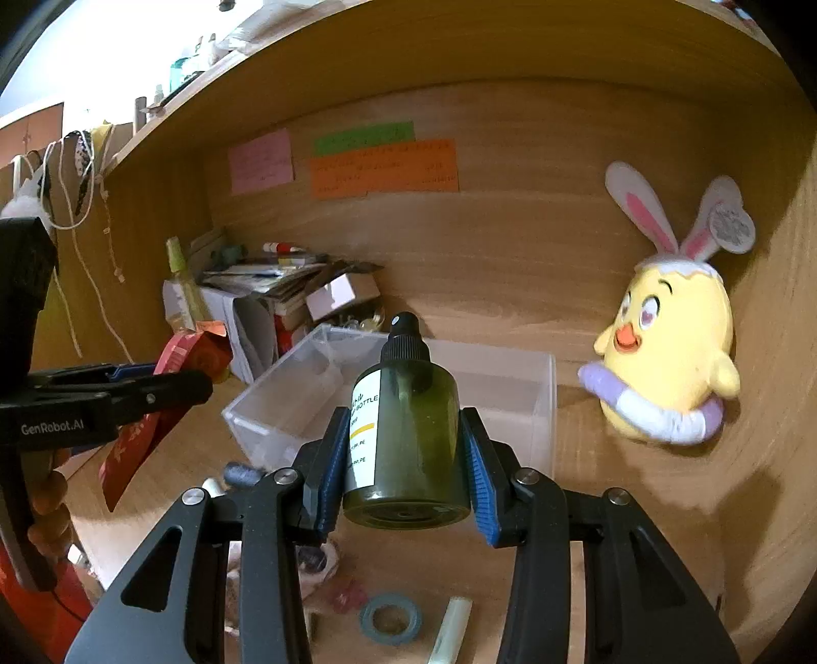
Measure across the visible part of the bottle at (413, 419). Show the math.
Real size ≈ 3.5 cm
Opposite edges: (350, 427), (458, 415)
Size in the image = √((458 − 350)² + (427 − 415)²) = 109 px
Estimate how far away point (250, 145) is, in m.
0.394
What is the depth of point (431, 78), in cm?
24.4
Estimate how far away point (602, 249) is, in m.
0.294
